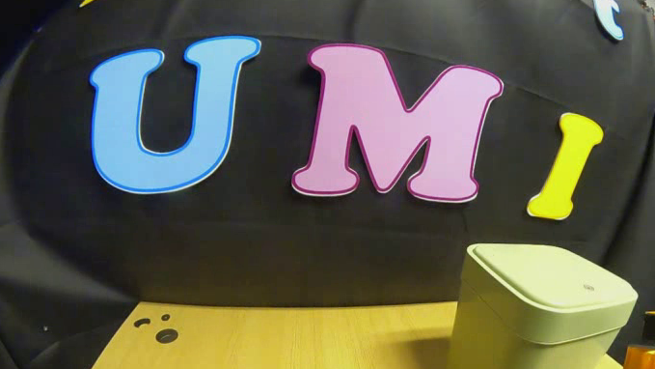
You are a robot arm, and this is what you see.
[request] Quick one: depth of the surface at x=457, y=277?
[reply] The camera is 0.609m from the surface at x=457, y=277.
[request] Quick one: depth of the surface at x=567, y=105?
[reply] The camera is 0.468m from the surface at x=567, y=105.
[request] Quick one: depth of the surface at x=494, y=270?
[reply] The camera is 0.309m from the surface at x=494, y=270.
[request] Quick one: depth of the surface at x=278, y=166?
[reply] The camera is 0.504m from the surface at x=278, y=166.
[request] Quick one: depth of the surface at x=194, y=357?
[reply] The camera is 0.458m from the surface at x=194, y=357.
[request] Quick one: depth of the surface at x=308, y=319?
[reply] The camera is 0.604m from the surface at x=308, y=319.
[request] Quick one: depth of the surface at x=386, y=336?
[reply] That's 0.534m.
